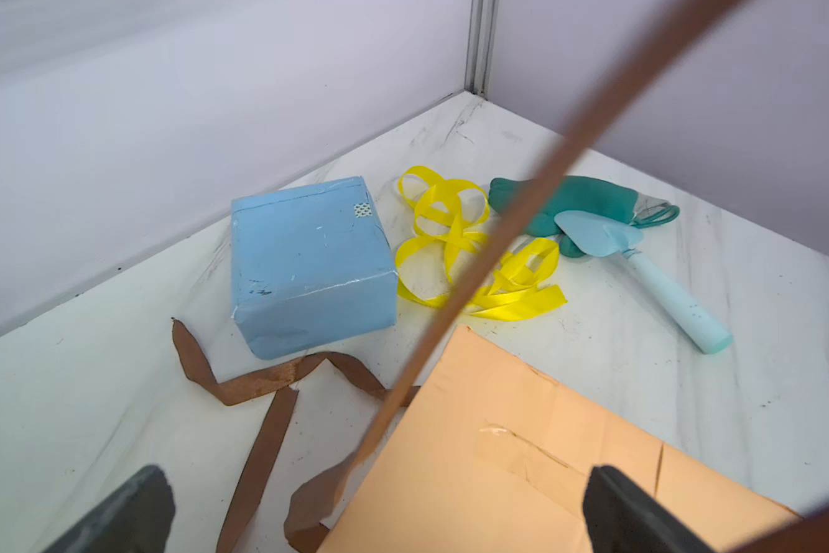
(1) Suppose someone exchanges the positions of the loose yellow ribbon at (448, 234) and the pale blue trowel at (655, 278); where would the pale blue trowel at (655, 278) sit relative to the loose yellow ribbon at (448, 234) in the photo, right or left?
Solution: left
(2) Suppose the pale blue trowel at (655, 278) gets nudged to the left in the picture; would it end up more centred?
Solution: yes
